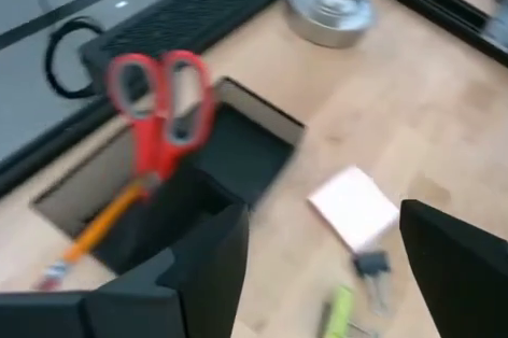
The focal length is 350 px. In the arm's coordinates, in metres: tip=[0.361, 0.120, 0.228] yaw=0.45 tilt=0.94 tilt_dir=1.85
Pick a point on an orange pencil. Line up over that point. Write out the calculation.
Orange pencil: at (104, 222)
Spot straight below the gripper: (242, 315)
Offset right in the picture ≈ -0.125 m
Offset up in the picture ≈ 0.066 m
Picture right, in the arm's axes = (cos(yaw), sin(yaw)) = (cos(0.45), sin(0.45)) = (0.900, 0.435)
Picture up, in the arm's axes = (-sin(yaw), cos(yaw)) = (-0.435, 0.900)
Move = offset right × picture right + offset up × picture up = -0.125 × (0.900, 0.435) + 0.066 × (-0.435, 0.900) = (-0.141, 0.005) m
New position = tip + move = (0.361, 0.120) + (-0.141, 0.005) = (0.220, 0.125) m
Length of the move = √((-0.141)² + 0.005²) = 0.141 m
Lined up before moving (within 0.02 m)? 0.141 ≥ 0.02, so no
